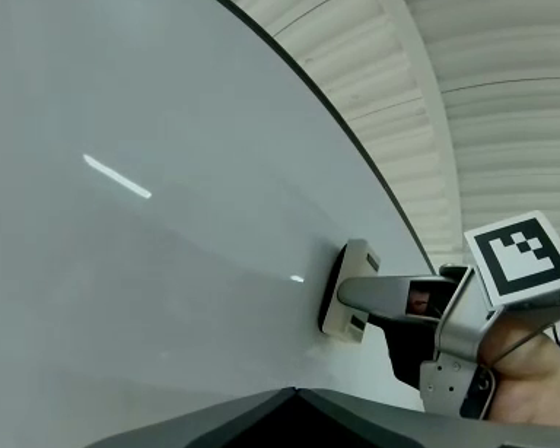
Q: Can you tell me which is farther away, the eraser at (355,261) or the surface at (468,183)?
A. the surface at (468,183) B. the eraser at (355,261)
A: A
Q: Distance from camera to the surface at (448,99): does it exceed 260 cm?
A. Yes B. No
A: B
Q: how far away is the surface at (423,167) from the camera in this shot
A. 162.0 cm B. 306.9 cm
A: A
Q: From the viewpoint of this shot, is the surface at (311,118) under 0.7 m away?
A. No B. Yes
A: B
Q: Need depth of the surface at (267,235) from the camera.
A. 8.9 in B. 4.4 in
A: A
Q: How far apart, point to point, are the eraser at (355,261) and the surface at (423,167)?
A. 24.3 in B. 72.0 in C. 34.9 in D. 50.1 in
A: B
